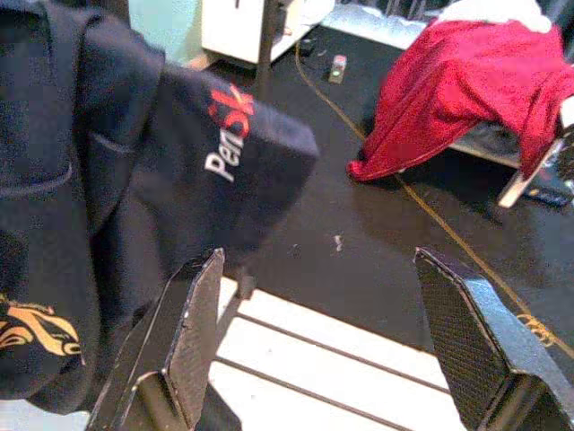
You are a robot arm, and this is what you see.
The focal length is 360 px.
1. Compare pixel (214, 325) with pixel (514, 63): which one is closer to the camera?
Pixel (214, 325).
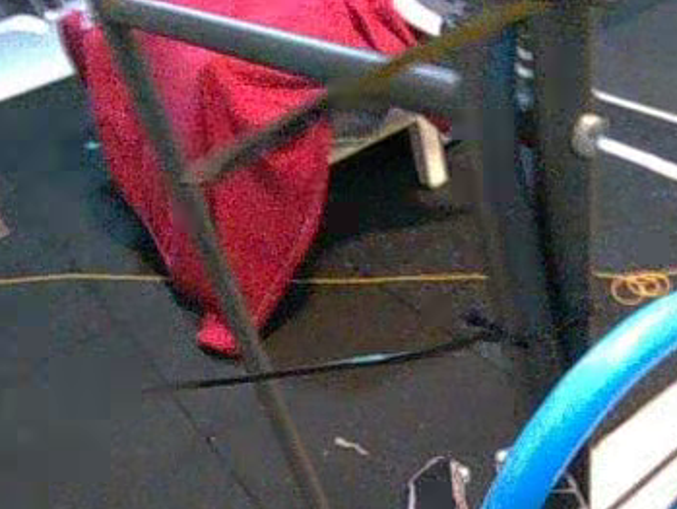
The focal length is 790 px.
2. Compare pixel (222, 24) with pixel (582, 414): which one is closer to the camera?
Pixel (582, 414).
